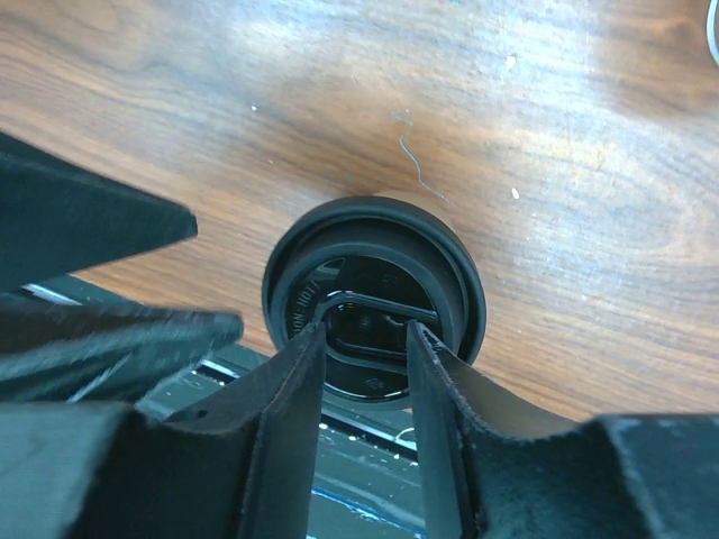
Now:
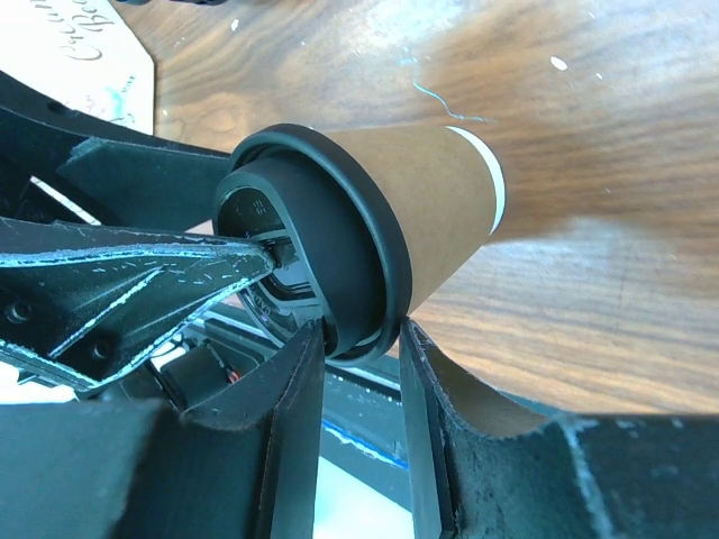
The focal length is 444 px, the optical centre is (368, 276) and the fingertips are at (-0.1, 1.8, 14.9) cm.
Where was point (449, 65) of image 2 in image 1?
[439, 147]
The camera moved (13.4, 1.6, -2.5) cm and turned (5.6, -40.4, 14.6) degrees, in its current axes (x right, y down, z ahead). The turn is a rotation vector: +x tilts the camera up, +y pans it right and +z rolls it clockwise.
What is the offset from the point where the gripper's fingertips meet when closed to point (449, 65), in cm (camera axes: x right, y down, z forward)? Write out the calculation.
Match in image 1: (439, 147)
Lens distortion: small
With the camera's turn undone = (439, 147) rotated by (-5.6, 40.4, -14.6) degrees = (814, 76)
Shift in x = 814 - 449 = 365 px
Pixels from centre = 814 - 368 = 446 px
Depth = (focal length * move right - pixels from centre * move ahead) / shift = (444 * 13.4 - 446 * (-2.5)) / 365 = (5949.6 - (-1115)) / 365 = 7064.6 / 365 = 19.4 cm
Right of the camera = (x - centre x) * depth / focal length = (449 - 368) * 19.4 / 444 = 3.5 cm
Down from the camera = (y - centre y) * depth / focal length = (65 - 276) * 19.4 / 444 = -9.2 cm
From the fingertips = (right, down, depth) - fingertips = (3.5, -9.2, 19.4) - (-0.1, 1.8, 14.9) = (3.6, -11.0, 4.5) cm
If I closed now, would that point be between the fingertips? no
